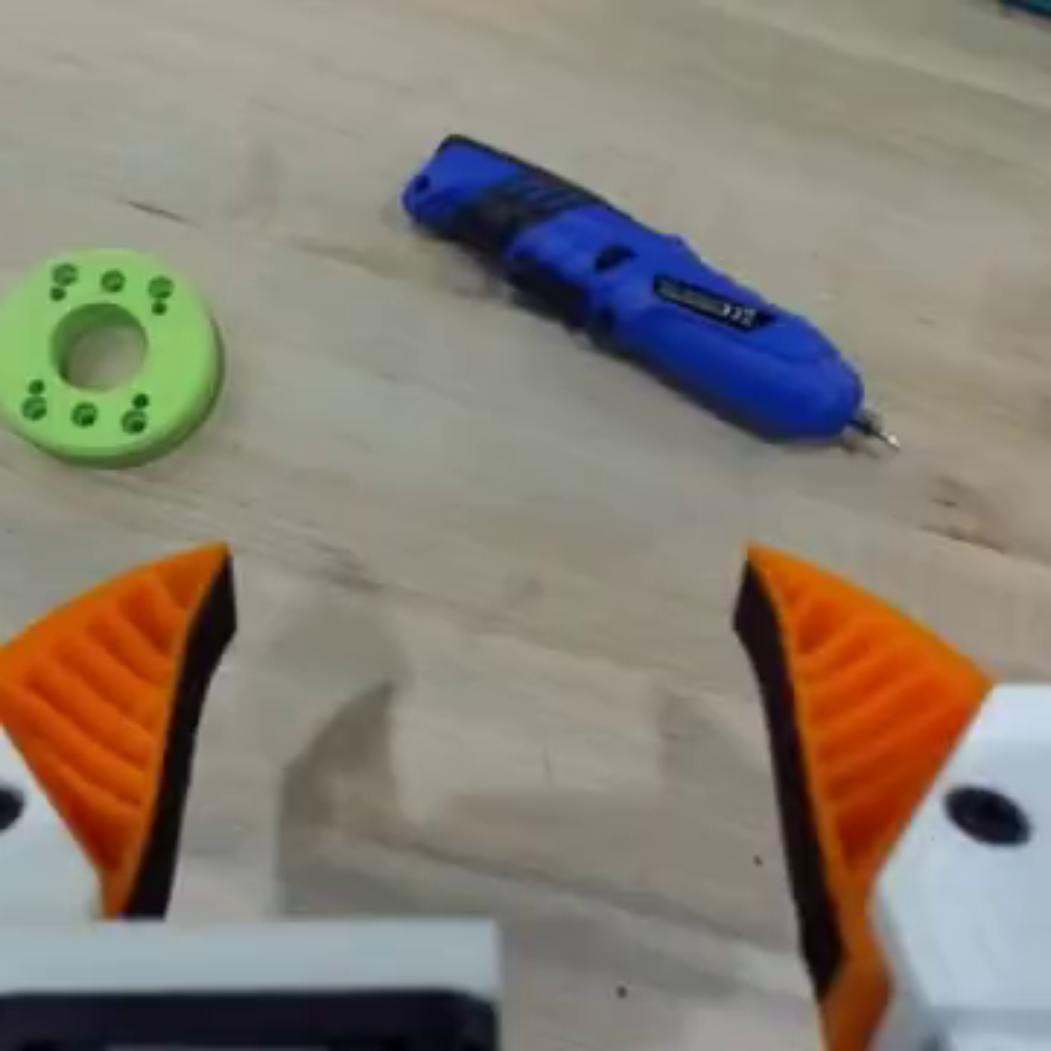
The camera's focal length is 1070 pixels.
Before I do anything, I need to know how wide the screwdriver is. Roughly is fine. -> I'd estimate 2 inches.
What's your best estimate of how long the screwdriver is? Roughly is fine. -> Looks like 9 inches.
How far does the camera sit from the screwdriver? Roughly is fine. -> Around 17 inches.
